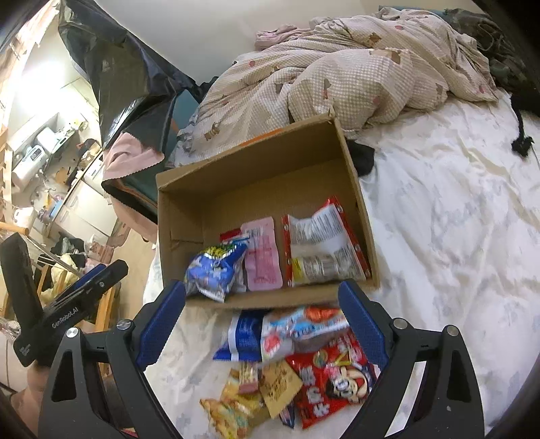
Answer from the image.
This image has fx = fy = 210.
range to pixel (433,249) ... 19.6 cm
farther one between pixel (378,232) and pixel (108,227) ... pixel (108,227)
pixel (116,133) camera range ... 64.0 cm
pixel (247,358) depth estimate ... 21.4 cm
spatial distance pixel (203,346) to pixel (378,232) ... 32.3 cm
